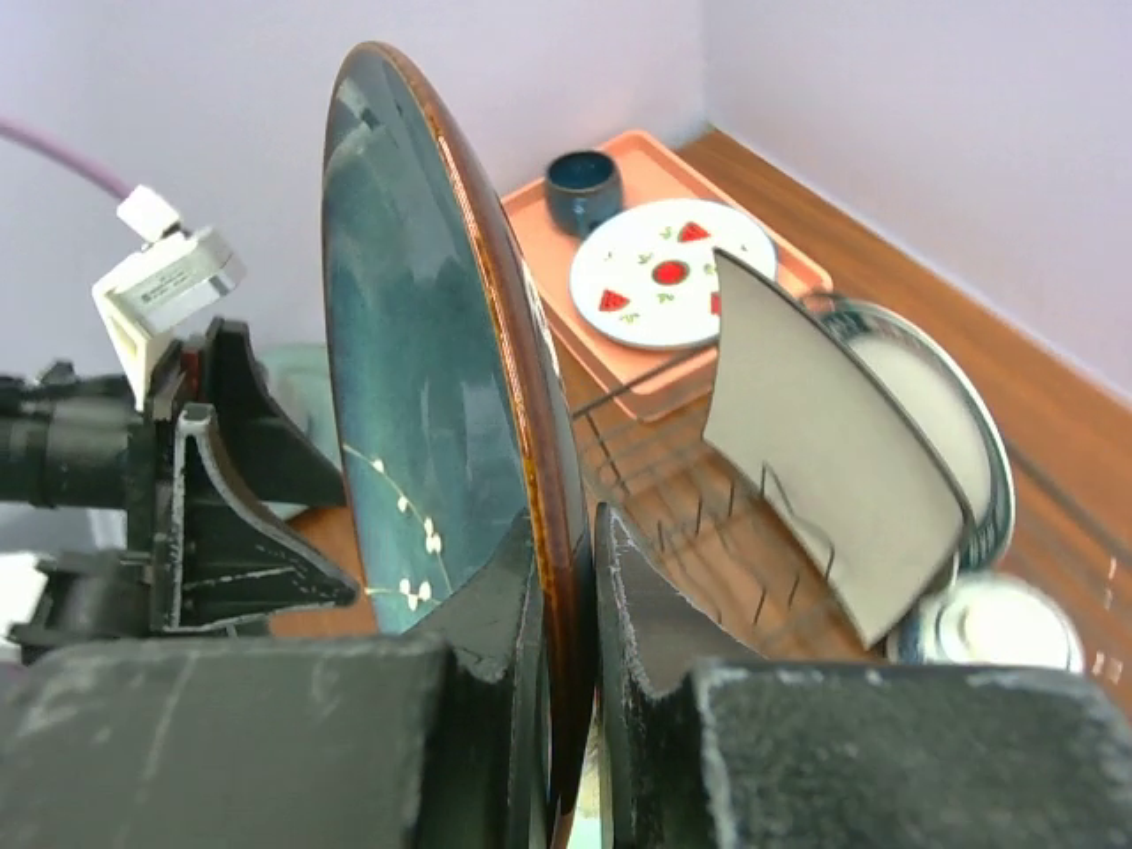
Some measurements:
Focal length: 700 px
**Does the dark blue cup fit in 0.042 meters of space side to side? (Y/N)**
N

